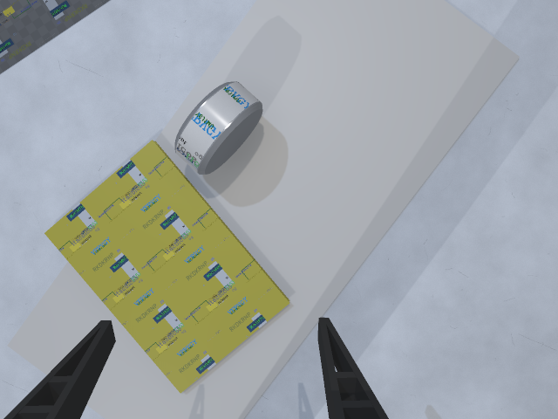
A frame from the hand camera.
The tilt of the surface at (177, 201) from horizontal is 0°.
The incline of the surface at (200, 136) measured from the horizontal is 21°.
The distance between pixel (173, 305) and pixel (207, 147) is 17.3 cm.
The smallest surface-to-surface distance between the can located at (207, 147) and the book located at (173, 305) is 2.4 cm.
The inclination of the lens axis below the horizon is 87°.
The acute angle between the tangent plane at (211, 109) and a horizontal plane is 9°.
